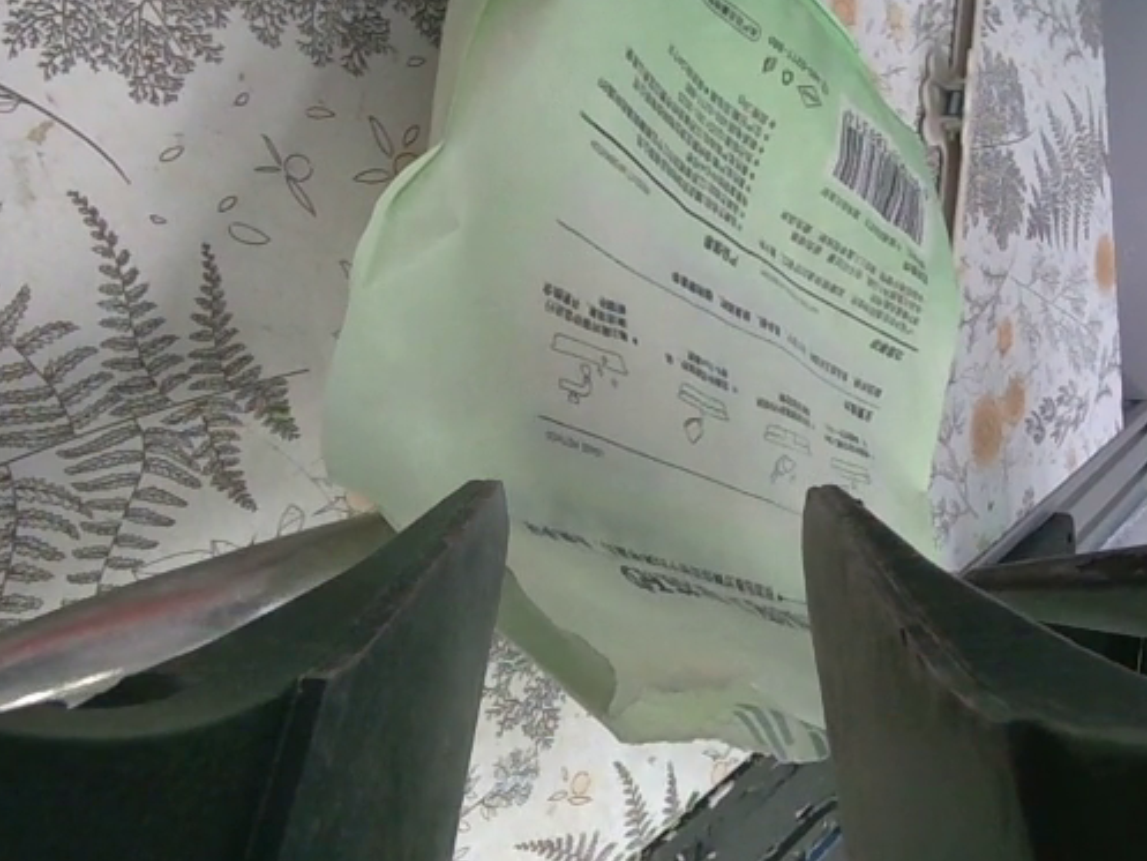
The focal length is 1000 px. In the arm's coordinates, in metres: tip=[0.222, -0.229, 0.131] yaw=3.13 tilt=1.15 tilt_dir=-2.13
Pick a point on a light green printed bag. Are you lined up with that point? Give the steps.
Light green printed bag: pixel (647, 338)
Spot straight below the gripper: (258, 459)
Error right in the picture ~ 0.083 m
Error up in the picture ~ 0.030 m
Picture right, in the arm's axes = (cos(yaw), sin(yaw)) = (cos(3.13), sin(3.13)) = (-1.000, 0.012)
Picture up, in the arm's axes = (-sin(yaw), cos(yaw)) = (-0.012, -1.000)
Move = error right * picture right + error up * picture up = 0.083 * (-1.000, 0.012) + 0.030 * (-0.012, -1.000) = (-0.083, -0.029) m
Goal = tip + move = (0.222, -0.229) + (-0.083, -0.029) = (0.139, -0.258) m
Distance to move = sqrt((-0.083)**2 + (-0.029)**2) = 0.088 m
Lined up (within 0.02 m)? 0.088 >= 0.02, so no
